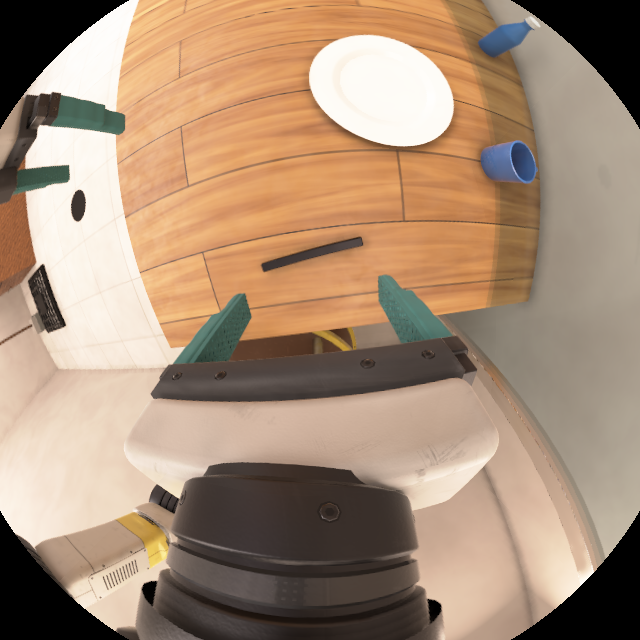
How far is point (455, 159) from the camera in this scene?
0.939ft

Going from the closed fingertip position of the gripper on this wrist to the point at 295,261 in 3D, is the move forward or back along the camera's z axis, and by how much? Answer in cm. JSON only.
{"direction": "forward", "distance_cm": 18.8}

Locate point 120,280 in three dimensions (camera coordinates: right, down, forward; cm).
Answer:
(-142.3, -28.2, 113.9)

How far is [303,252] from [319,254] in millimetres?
27

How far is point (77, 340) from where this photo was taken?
4.527 ft

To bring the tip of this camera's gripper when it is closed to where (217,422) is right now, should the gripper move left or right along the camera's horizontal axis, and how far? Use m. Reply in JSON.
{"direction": "left", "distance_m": 0.021}

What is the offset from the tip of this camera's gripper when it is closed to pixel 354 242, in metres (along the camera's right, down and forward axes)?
(0.065, -0.111, 0.174)

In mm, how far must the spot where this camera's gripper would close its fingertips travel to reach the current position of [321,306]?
242

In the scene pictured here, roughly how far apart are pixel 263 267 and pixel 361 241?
0.174m

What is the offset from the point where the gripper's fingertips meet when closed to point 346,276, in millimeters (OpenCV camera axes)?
(55, -59, 214)

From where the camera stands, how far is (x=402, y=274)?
398 mm

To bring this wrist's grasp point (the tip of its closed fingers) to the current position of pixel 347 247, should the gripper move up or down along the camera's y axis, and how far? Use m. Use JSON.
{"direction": "up", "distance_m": 0.103}

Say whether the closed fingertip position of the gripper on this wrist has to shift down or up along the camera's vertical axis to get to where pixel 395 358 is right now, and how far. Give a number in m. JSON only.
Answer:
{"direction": "down", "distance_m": 0.032}

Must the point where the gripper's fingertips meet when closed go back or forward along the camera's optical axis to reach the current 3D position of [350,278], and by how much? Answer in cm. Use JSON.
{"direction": "forward", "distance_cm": 21.6}

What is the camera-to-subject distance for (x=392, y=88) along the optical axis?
0.223m

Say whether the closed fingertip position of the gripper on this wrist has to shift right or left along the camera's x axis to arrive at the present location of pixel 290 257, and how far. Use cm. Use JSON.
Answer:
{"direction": "left", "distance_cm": 4.3}

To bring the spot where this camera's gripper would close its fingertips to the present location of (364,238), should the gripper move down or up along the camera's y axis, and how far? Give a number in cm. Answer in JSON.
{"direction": "up", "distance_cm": 12.2}

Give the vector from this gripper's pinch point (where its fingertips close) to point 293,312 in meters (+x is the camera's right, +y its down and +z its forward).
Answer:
(-0.044, 0.005, 0.247)

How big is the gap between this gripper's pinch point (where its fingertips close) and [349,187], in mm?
249

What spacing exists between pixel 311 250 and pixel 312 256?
0.011 meters
